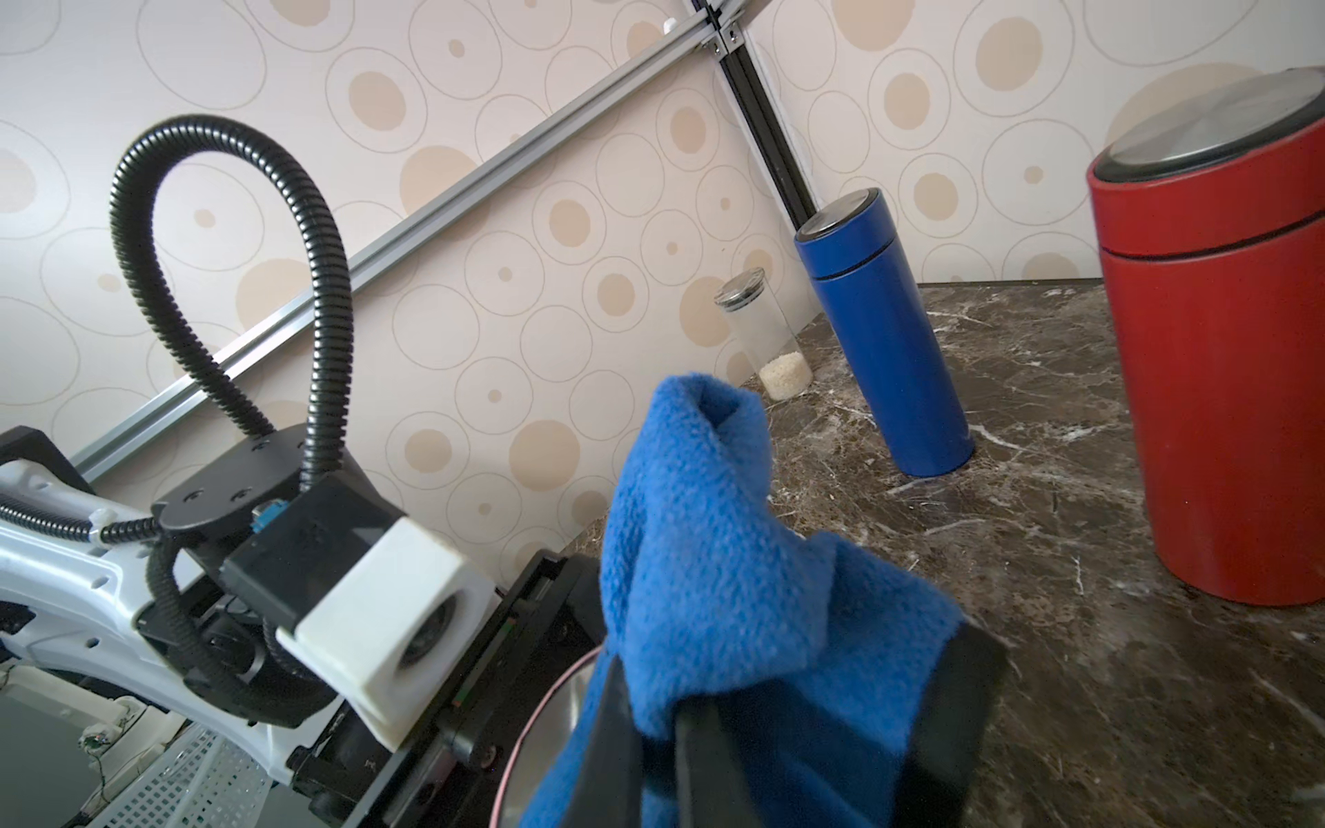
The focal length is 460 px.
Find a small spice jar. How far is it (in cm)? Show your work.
Position in the image: (747, 303)
Edge pixels: (742, 347), (787, 324)
Apparent size = √((787 - 742)² + (347 - 324)²) = 51 px
True size ≈ 6.1 cm
Distance from the camera = focal length · true size / apparent size = 460 · 6.1 / 51 = 55.0 cm
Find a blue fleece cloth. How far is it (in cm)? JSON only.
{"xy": [766, 613], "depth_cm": 7.0}
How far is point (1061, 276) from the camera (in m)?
0.51
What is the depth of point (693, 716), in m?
0.07
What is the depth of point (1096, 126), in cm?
41.8
